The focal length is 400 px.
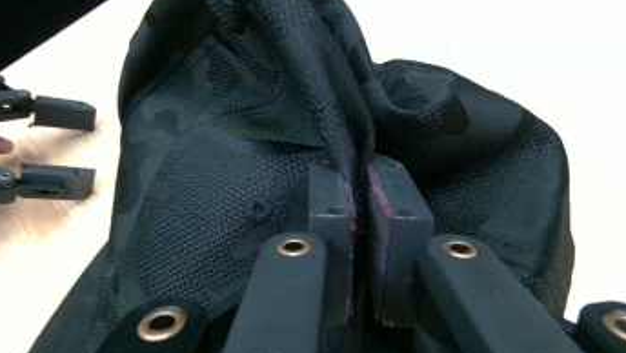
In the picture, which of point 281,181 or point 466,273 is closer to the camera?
point 466,273

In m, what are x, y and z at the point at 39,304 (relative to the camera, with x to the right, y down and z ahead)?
(-0.160, 0.075, 0.235)

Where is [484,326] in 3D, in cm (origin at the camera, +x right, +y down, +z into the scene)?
(2.3, 2.0, 5.3)

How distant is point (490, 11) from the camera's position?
0.294 m

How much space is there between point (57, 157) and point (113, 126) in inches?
1.93

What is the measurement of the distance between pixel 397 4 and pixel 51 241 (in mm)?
312

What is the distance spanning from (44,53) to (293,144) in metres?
0.450

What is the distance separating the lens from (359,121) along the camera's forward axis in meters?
0.105

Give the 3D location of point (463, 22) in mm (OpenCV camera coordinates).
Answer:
(114, -116, 294)

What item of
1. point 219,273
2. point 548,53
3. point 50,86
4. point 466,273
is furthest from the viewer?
point 50,86

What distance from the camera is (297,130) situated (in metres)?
0.104

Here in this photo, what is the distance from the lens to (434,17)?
1.003 ft

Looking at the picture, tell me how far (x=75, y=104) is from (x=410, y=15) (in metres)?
0.270

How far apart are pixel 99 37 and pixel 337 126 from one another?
421 mm

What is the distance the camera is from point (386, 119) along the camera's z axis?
10.9 cm

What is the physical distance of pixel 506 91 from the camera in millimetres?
246

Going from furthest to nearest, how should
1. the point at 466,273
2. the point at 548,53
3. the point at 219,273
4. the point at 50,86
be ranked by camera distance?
the point at 50,86 > the point at 548,53 > the point at 219,273 > the point at 466,273

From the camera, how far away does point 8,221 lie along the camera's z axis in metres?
0.284

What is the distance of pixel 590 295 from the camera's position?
165 mm

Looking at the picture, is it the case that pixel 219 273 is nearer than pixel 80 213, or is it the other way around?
pixel 219 273

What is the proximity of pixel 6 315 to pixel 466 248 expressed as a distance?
0.275 metres

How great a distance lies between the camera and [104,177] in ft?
0.943

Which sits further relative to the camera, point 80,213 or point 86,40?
point 86,40
